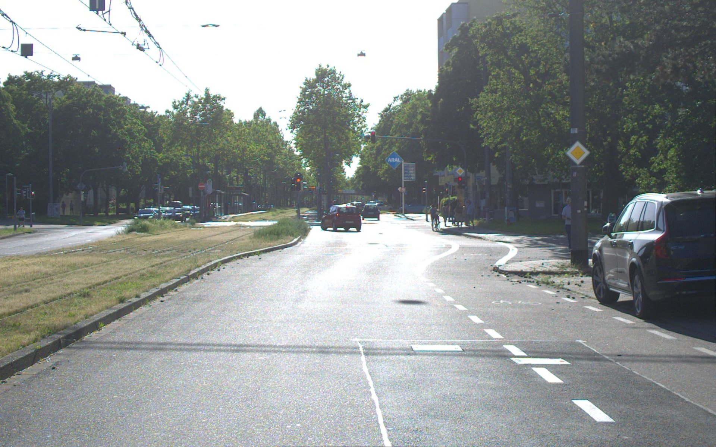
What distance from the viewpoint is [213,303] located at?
19516mm

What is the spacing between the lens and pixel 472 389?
10383 mm

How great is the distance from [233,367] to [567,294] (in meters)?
11.7

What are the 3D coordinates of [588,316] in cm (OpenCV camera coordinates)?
(330, 138, 1810)

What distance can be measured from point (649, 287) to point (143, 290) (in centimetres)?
783

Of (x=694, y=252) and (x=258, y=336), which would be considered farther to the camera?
(x=694, y=252)

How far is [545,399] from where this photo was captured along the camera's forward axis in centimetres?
996

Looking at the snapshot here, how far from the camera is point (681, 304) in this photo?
57.5 feet

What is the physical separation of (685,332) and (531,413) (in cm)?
729

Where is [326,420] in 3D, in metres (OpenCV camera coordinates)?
(-0.20, 1.38, 8.82)

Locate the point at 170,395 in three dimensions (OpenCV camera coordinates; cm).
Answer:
(-147, 140, 1019)

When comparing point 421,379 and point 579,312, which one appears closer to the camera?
point 421,379

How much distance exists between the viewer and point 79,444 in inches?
317

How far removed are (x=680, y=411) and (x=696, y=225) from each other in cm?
795

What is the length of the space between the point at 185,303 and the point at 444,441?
11.8 m

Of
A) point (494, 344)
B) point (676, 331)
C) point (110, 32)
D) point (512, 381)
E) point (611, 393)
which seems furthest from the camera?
point (110, 32)

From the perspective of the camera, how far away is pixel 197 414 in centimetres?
909

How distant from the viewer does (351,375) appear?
11.3 m

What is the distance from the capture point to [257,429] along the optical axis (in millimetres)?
8587

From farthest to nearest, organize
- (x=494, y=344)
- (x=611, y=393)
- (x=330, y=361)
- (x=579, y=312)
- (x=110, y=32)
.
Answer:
(x=110, y=32)
(x=579, y=312)
(x=494, y=344)
(x=330, y=361)
(x=611, y=393)

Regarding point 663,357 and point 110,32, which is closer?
point 663,357

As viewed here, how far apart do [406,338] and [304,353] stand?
1938 millimetres

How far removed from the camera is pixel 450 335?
15.1m
